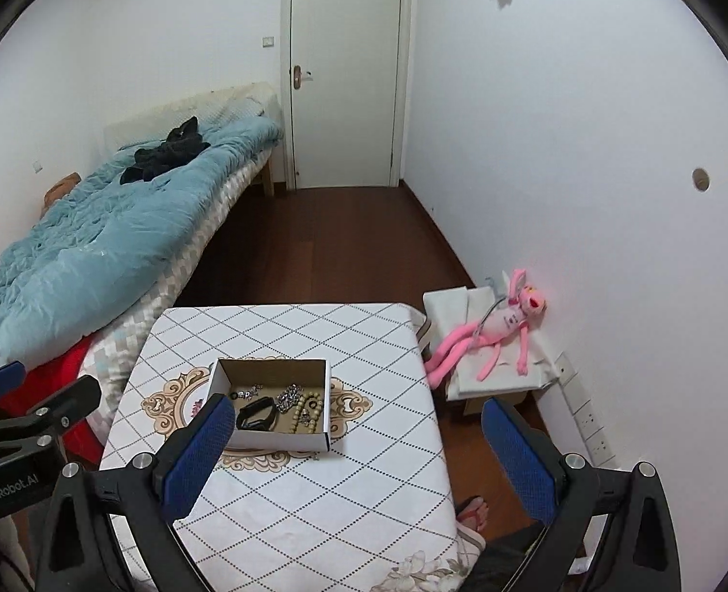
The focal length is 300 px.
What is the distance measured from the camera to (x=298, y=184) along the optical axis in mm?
2267

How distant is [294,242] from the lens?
1.644 meters

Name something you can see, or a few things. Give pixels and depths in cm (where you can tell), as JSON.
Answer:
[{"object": "black band", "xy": [258, 414]}, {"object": "beige bead bracelet", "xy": [307, 413]}, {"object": "white patterned cloth", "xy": [312, 505], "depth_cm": 31.8}, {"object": "pink plush toy", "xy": [496, 328], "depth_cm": 85.1}, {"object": "small open cardboard box", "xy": [222, 377], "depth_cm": 41.9}, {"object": "teal quilt", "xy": [84, 253]}]

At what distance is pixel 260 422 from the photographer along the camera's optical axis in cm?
37.7

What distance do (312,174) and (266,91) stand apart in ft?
2.578

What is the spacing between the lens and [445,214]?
5.060ft

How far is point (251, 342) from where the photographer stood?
1.740 feet

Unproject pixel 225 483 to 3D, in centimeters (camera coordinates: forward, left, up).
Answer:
(32.6, 19.4, -26.0)

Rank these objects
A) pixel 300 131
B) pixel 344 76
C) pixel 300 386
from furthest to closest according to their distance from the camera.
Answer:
pixel 300 131, pixel 344 76, pixel 300 386

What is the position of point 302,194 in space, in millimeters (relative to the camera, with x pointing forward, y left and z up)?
(2224, 474, 803)

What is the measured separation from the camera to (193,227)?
0.795 metres

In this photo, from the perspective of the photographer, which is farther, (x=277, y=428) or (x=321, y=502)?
(x=277, y=428)

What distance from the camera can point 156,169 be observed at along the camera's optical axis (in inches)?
45.74

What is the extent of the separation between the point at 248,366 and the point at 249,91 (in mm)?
2035

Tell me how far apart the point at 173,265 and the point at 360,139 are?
5.997 feet

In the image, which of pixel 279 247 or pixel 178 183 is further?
pixel 279 247

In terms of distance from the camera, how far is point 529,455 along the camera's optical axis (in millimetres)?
70

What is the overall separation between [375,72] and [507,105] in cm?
137.4
